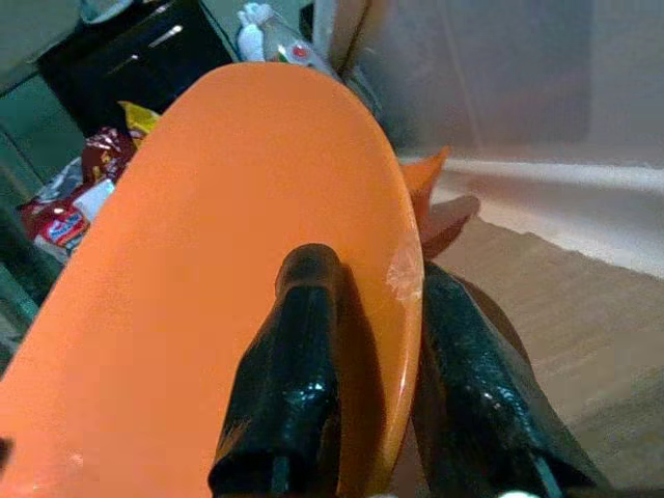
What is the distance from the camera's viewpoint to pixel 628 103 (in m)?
0.158

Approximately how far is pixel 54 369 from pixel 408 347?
0.702 ft

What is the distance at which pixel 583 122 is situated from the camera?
7.42 inches

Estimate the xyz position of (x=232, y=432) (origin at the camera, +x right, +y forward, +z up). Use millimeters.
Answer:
(-15, 61, -28)

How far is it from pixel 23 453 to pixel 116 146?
475 mm

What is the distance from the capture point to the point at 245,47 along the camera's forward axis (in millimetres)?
675

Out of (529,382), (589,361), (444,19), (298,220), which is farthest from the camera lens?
(444,19)

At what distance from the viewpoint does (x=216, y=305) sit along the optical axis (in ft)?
0.473

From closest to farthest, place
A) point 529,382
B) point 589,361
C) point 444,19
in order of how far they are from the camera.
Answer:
point 529,382
point 589,361
point 444,19

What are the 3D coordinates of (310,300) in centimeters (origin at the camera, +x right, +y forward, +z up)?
(-0.4, 7.4, -1.0)

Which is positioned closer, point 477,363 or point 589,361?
point 477,363

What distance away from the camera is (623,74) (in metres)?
0.154

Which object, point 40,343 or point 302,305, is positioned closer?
point 302,305

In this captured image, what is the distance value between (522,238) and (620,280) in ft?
0.286

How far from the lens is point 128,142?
58.7cm

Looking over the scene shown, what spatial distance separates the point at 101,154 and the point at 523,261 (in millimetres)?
556

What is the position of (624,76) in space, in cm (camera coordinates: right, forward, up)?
(10.6, 15.4, 6.1)

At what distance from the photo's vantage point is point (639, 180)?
0.561 feet

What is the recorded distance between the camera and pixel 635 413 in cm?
13.7

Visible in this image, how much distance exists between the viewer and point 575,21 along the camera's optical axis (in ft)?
0.528

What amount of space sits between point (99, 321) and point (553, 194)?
0.252 meters

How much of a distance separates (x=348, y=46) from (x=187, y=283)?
419mm
